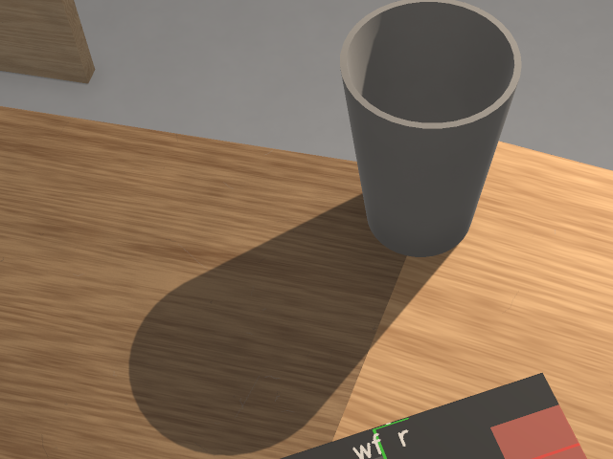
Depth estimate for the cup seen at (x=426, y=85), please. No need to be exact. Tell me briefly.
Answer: Maybe 0.51 metres.
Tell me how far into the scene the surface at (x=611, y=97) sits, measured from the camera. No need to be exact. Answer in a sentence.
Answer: I'd estimate 1.69 metres.
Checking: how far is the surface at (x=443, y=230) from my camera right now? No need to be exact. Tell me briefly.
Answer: Estimated at 0.51 metres.
